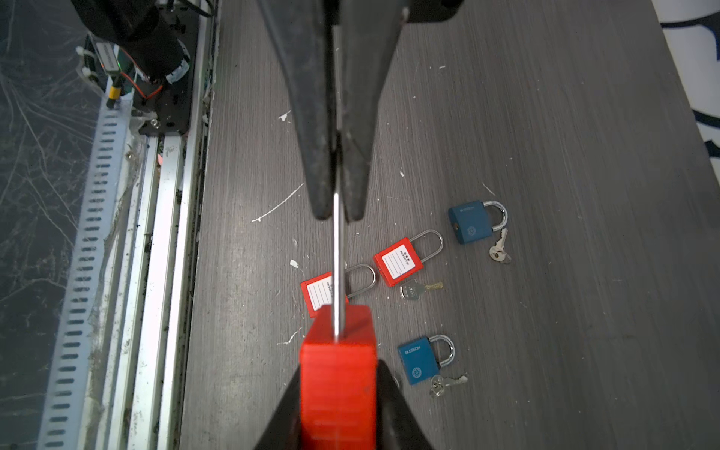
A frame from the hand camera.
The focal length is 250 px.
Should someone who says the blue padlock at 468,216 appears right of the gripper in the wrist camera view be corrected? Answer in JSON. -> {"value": "no"}
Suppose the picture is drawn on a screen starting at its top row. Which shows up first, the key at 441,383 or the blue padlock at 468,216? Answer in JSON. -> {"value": "the blue padlock"}
